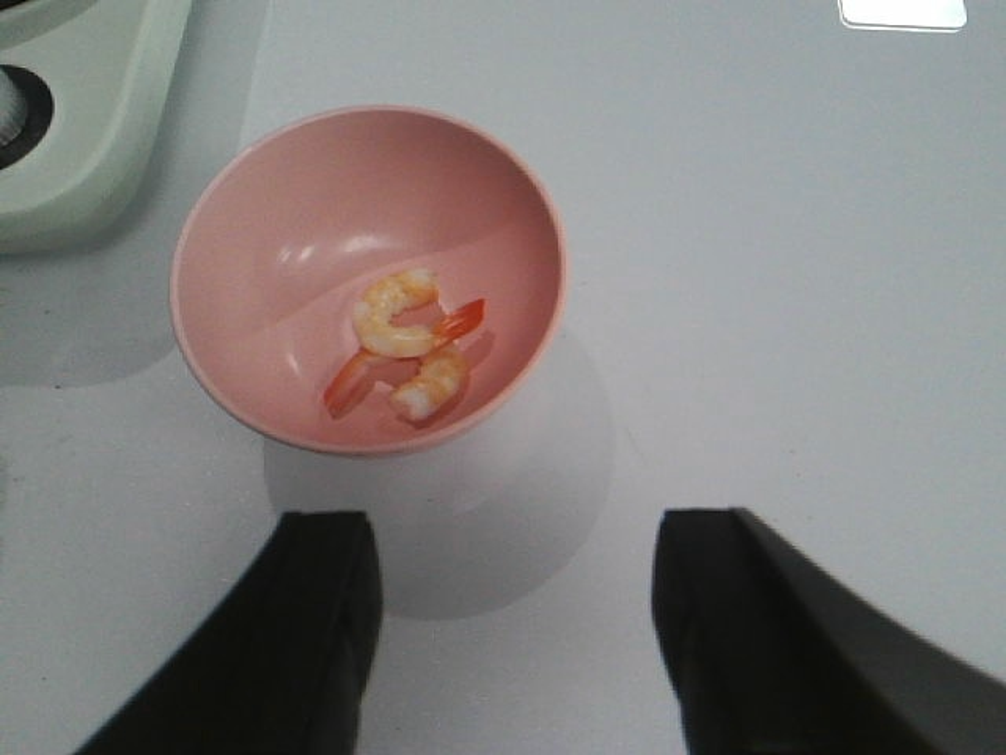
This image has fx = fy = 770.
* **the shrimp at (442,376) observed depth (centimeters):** 29
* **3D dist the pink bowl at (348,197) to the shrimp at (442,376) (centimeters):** 8
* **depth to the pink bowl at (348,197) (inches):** 12
